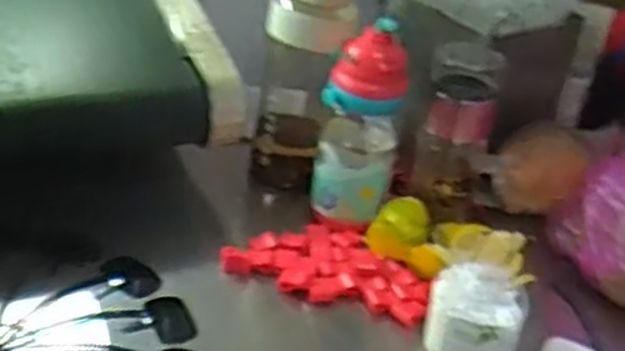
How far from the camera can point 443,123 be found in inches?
33.41

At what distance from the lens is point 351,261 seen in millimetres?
849

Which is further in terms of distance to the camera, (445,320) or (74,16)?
(74,16)

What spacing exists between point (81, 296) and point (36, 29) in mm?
280

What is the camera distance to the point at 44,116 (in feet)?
2.625

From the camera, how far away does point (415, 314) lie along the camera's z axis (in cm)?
78.7

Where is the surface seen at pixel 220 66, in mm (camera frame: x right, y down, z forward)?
(-92, -109, 886)

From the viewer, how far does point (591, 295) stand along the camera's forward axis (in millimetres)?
877

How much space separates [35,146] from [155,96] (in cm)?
12.5

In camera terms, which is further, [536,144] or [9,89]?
[536,144]

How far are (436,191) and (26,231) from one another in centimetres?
38.9

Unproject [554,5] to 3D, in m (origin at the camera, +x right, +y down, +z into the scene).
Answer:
(0.246, -0.174, 0.924)

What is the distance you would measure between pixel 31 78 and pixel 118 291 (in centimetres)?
21.3

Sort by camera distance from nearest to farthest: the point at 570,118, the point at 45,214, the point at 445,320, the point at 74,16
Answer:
the point at 445,320
the point at 45,214
the point at 74,16
the point at 570,118

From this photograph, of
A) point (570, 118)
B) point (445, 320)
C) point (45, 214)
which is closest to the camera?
point (445, 320)

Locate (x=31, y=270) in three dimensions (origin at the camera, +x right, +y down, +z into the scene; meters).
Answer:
(-0.255, 0.086, 0.797)

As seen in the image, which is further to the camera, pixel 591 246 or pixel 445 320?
pixel 591 246

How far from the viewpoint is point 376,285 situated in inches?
32.48

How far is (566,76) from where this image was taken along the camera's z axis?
1.001m

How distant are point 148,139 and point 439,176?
11.25 inches

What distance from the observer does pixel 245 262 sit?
32.55 inches

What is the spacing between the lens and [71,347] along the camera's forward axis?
710mm

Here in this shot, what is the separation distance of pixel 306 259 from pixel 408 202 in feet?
0.360
